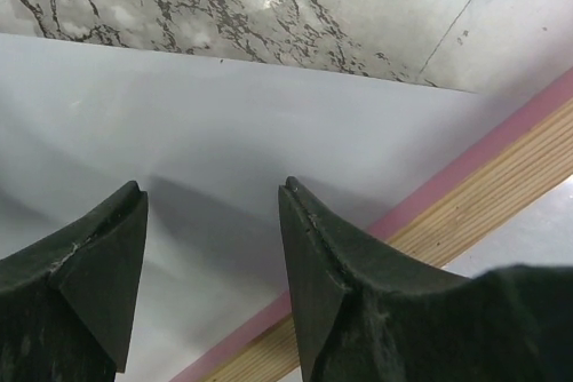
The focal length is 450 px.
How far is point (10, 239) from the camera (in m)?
0.182
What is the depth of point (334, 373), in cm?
7.7
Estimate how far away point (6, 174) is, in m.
0.183
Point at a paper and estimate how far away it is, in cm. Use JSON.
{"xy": [77, 120], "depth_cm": 17.1}
